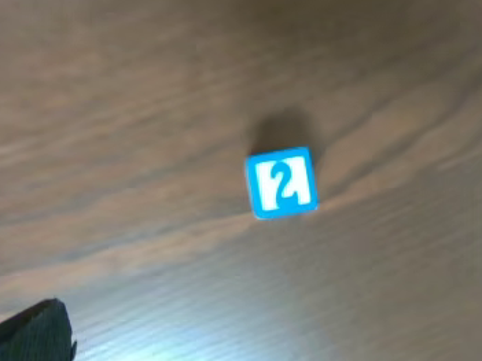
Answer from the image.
Fingertips: closer than 6 cm to the block near x=279, y=172? no
